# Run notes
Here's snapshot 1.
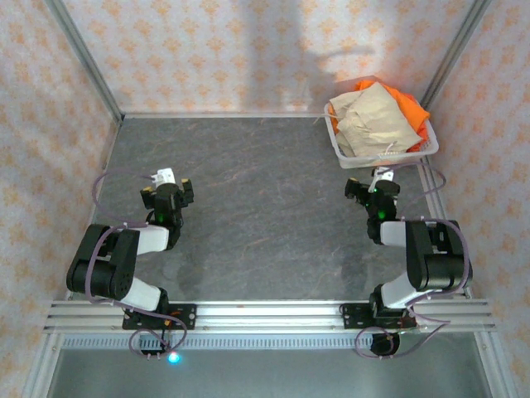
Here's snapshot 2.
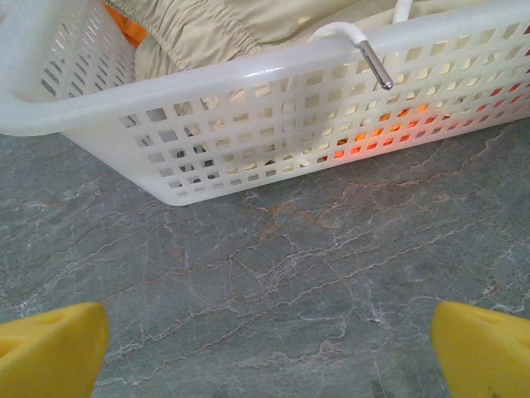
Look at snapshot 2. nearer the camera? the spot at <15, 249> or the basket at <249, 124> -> The basket at <249, 124>
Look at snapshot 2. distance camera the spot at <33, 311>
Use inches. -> 7.0 in
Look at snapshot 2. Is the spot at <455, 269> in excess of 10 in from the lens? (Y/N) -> N
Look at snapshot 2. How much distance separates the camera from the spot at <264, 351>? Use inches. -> 5.9 in
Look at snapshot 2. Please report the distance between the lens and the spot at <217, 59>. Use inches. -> 7.9 in
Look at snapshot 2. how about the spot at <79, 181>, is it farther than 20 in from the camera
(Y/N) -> N
